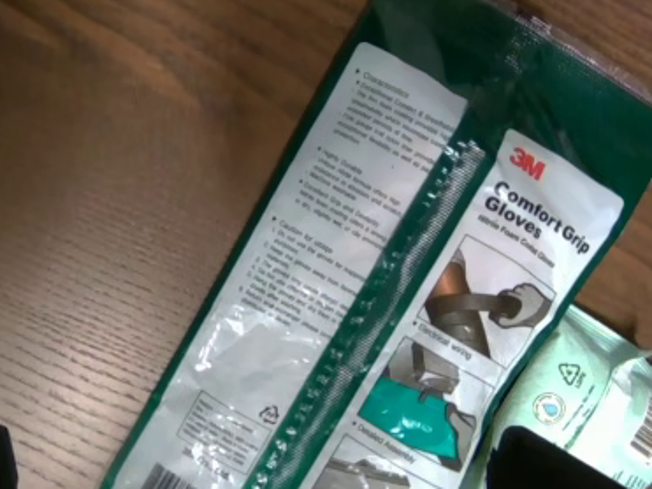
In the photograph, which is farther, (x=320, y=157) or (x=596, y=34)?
(x=596, y=34)

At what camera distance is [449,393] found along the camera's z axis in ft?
0.801

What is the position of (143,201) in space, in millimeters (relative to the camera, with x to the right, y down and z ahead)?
(-77, -18, 234)

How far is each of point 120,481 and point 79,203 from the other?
121mm

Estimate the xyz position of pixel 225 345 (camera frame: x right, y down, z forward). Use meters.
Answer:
(-0.042, 0.043, 0.236)

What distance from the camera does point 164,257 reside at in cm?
23.8

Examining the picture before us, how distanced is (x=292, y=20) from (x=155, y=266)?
0.118m

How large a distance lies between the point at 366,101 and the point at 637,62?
12.3 centimetres

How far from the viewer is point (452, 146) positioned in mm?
238

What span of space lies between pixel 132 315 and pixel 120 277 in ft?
0.058

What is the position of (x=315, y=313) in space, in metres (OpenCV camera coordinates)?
(-0.005, 0.029, 0.238)

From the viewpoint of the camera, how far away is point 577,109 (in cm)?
25.3

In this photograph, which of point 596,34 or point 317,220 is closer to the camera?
point 317,220

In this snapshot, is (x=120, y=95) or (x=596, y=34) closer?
(x=120, y=95)

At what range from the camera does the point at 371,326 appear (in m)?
0.239

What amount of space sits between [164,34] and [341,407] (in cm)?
17.1

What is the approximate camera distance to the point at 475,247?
24.1cm

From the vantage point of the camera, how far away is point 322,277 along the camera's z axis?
0.779 ft

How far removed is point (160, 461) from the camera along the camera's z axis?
0.236m

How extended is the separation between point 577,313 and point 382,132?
11.9cm

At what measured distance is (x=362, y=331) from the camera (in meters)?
0.239
